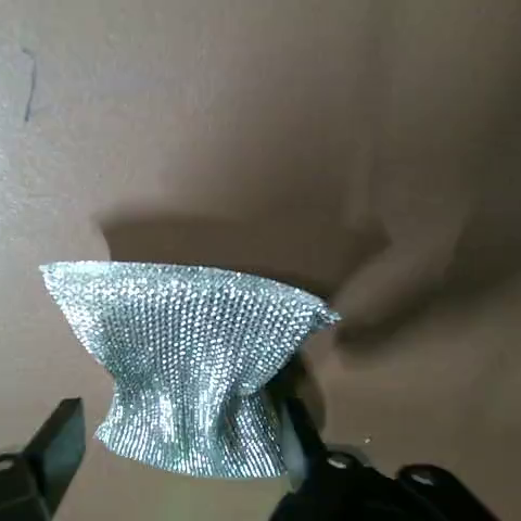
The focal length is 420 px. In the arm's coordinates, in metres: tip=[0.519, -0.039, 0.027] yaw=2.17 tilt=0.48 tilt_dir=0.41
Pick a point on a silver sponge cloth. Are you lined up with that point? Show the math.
Silver sponge cloth: pixel (190, 363)
Spot straight below the gripper: (186, 402)
Error right in the image ≈ 0.002 m
Error up in the image ≈ 0.021 m
Image right, in the arm's axes = (cos(yaw), sin(yaw)) = (cos(2.17), sin(2.17)) = (-0.564, 0.826)
Image up, in the arm's axes = (-sin(yaw), cos(yaw)) = (-0.826, -0.564)
Move = error right · image right + error up · image up = 0.002 · (-0.564, 0.826) + 0.021 · (-0.826, -0.564) = (-0.018, -0.010) m
New position = tip + move = (0.519, -0.039) + (-0.018, -0.010) = (0.501, -0.049) m
Length of the move = √((-0.018)² + (-0.010)²) = 0.021 m
Lined up (within 0.02 m)? 0.021 ≥ 0.02, so no
